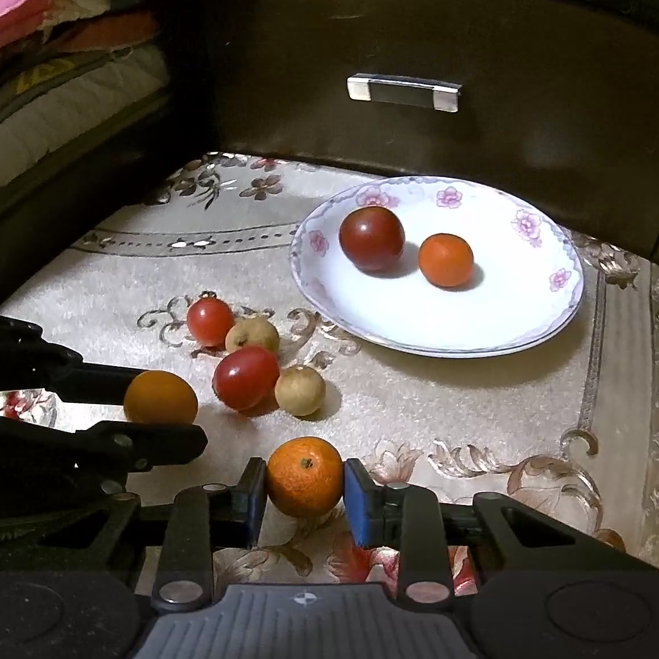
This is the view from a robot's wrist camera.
Wider than 0.02 metres? I mean the dark tomato @ (372, 237). Return a boolean.
True
Does the small brown fruit @ (300, 391) surpass 0.05 metres in width? Return a boolean.
False
I'd like the distance from the camera to the dark tomato @ (372, 237). Round it.
About 0.25 metres
What's the distance from my viewpoint to the small brown fruit @ (300, 391)? Round it.
About 0.20 metres
